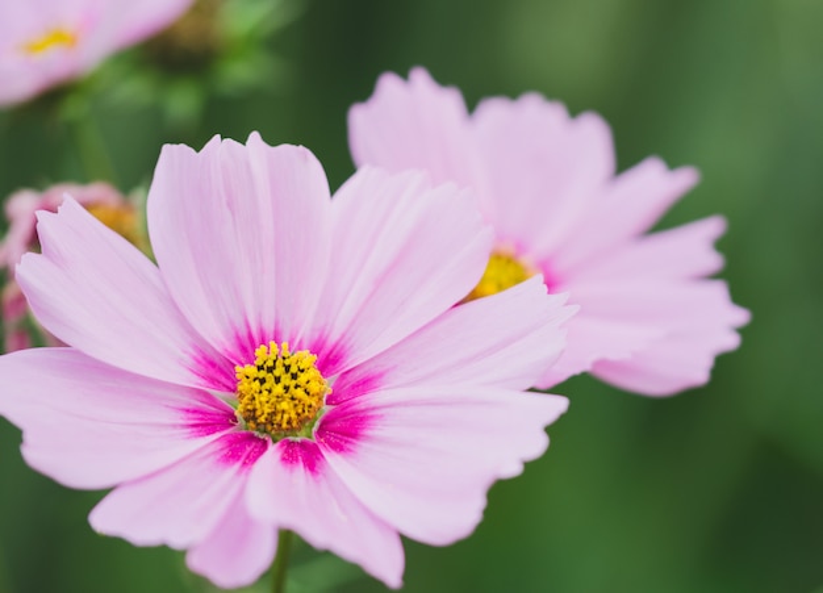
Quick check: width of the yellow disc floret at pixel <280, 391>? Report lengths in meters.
I'd say 0.012 m.
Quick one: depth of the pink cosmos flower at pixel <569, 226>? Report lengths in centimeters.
Somewhere near 30.3 cm.
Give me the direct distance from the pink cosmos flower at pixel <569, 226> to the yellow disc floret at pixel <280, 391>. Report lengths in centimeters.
Approximately 7.5 cm.
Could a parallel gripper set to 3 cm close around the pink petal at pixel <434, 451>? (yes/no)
Yes.
